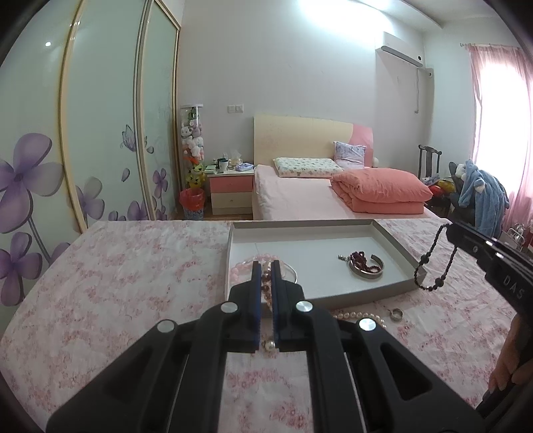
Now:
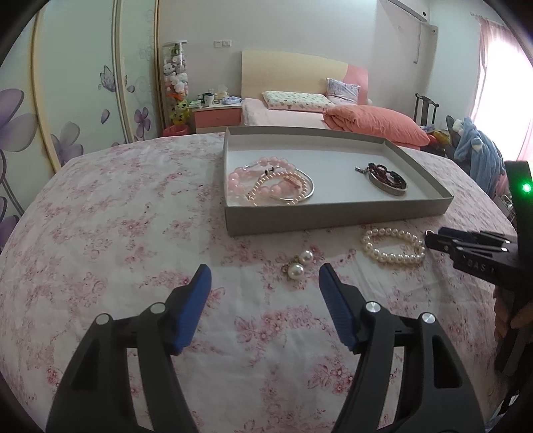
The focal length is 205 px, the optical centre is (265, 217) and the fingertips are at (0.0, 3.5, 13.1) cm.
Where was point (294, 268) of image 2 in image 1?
[269, 344]
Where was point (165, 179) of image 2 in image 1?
[182, 265]
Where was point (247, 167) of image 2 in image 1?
[245, 262]
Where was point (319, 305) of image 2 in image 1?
[284, 369]
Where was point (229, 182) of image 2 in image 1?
[230, 276]
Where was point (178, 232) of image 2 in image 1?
[192, 312]
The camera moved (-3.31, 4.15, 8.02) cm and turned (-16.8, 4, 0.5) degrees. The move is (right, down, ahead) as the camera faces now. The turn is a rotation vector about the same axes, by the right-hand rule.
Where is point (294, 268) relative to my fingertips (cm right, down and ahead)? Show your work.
Match in image 1: (269, 344)
Lens distortion: large, but it has little effect on this depth
Corrected for the turn = (269, 344) rotated by (16.8, -4, -0.5) degrees = (256, 272)
Parallax in x = 256 - 294 = -38 px
Pixels from centre = 256 - 265 = -9 px
Depth = (focal length * move right - pixels from centre * move ahead) / parallax = (205 * (-3.31) - (-9) * 8.02) / (-38) = (-678.55 - (-72.18)) / (-38) = -606.37 / (-38) = 16.0 cm
Right of the camera = (x - centre x) * depth / focal length = (294 - 265) * 16.0 / 205 = 2.3 cm
Down from the camera = (y - centre y) * depth / focal length = (268 - 217) * 16.0 / 205 = 4.0 cm
Offset = (right, down, depth) - fingertips = (2.3, 4.0, 16.0) - (0.0, 3.5, 13.1) = (2.3, 0.5, 2.9) cm
Between the fingers? no
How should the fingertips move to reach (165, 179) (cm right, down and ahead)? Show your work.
Match in image 1: (182, 265)
Lens distortion: too large to triangulate
Depth by eye ~ 25.8 cm
Right of the camera ~ -13.9 cm
Down from the camera ~ -5.3 cm
Offset = (right, down, depth) - fingertips = (-13.9, -5.3, 25.8) - (0.0, 3.5, 13.1) = (-13.9, -8.8, 12.7) cm
Between the fingers? no
